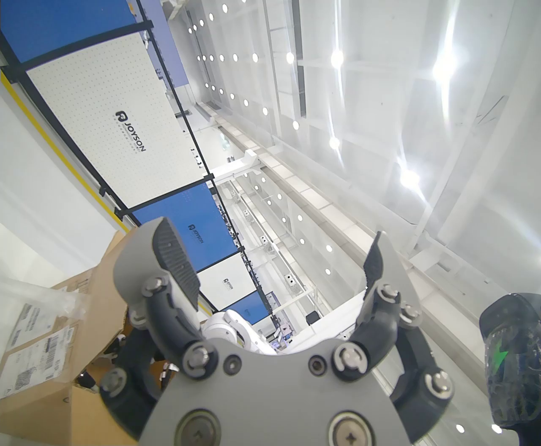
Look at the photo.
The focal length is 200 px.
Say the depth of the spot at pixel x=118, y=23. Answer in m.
About 1.456 m.
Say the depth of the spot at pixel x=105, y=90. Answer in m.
About 1.672 m.
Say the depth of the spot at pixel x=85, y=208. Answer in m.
About 1.753 m.
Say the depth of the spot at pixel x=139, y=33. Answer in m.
About 1.555 m.
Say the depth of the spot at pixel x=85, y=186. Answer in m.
About 1.877 m.
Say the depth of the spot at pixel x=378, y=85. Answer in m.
About 5.880 m.
